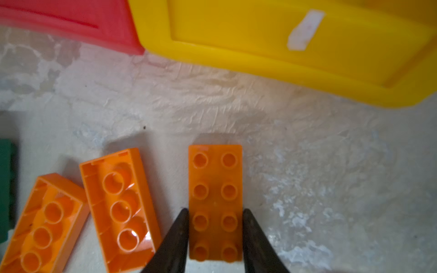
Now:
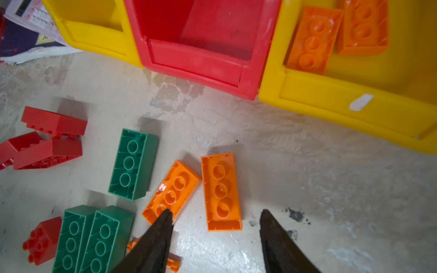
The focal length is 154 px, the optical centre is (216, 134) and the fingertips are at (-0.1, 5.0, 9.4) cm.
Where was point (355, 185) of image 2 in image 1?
[307, 164]
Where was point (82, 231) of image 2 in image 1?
out of view
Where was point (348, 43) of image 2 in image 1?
out of view
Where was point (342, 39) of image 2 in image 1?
out of view
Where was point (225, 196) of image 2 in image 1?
[130, 217]
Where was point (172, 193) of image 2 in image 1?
[44, 230]
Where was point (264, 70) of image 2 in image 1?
out of view
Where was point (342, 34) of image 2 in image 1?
out of view
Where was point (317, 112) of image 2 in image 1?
[241, 61]
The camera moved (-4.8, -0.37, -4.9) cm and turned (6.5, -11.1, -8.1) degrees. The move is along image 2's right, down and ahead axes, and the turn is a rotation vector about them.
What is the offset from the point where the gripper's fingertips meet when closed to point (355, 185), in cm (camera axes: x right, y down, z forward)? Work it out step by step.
Match in image 1: (307, 164)
Lens distortion: small, but non-square pixels can throw off triangulation
Depth by eye ≈ 12.9 cm
Right of the camera ≈ 11.8 cm
Down from the camera ≈ 4.0 cm
From the fingertips = (right, down, depth) − fingertips = (11.8, 4.0, 12.9) − (-0.1, 5.0, 9.4) = (11.9, -1.0, 3.5) cm
Between the fingers? no
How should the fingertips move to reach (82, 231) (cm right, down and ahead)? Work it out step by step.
Match in image 1: out of view, so can't triangulate
Depth by eye ≈ 16.6 cm
Right of the camera ≈ -14.5 cm
Down from the camera ≈ 9.8 cm
From the fingertips = (right, down, depth) − fingertips = (-14.5, 9.8, 16.6) − (-0.1, 5.0, 9.4) = (-14.4, 4.8, 7.2) cm
Between the fingers? no
